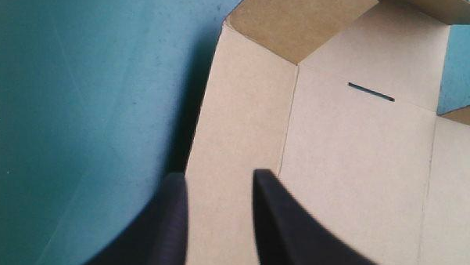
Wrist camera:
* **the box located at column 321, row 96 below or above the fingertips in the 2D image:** above
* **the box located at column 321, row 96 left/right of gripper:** right
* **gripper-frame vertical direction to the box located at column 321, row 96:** down
